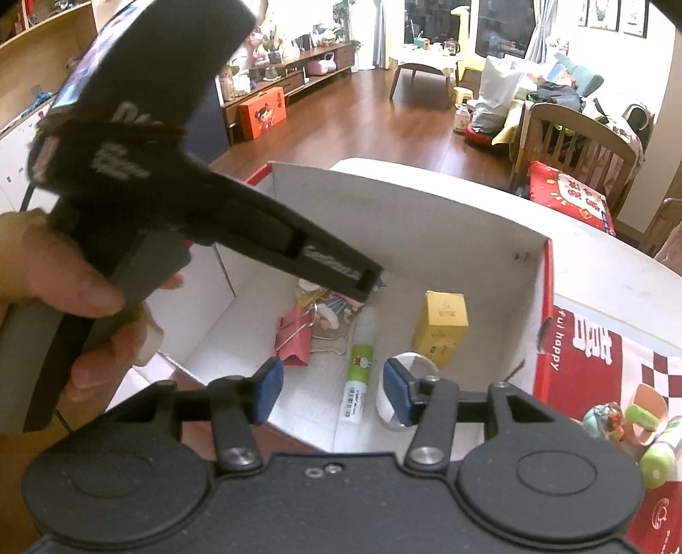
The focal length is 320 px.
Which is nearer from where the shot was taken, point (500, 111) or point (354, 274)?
point (354, 274)

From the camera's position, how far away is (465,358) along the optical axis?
0.272 meters

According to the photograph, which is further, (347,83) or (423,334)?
(347,83)

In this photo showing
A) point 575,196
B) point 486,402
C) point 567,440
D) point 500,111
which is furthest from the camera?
point 500,111

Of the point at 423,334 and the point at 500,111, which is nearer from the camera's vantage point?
the point at 423,334

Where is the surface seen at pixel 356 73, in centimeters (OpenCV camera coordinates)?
(28.2, -292.1, 353.0)

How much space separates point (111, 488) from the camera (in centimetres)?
3.9

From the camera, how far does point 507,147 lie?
2049mm

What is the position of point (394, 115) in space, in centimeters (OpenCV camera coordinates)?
(52.3, -154.8, 246.2)

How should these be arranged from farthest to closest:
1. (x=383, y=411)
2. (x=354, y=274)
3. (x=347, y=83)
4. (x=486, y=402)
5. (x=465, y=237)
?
(x=347, y=83)
(x=465, y=237)
(x=383, y=411)
(x=354, y=274)
(x=486, y=402)

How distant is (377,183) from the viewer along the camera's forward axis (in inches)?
10.67

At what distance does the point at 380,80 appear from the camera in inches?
128.39

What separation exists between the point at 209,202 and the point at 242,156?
89.96 inches

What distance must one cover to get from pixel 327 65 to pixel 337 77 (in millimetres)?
484

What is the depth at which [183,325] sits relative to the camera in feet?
0.869

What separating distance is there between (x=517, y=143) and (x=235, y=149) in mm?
1950

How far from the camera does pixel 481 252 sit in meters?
0.265

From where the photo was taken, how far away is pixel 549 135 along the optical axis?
121.0cm

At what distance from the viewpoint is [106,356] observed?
0.351 ft

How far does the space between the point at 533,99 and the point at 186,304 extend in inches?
99.51

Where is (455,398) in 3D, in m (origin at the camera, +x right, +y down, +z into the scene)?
(0.034, 0.031, 0.082)

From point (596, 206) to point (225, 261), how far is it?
1.075m

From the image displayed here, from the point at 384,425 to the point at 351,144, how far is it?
221.1 cm
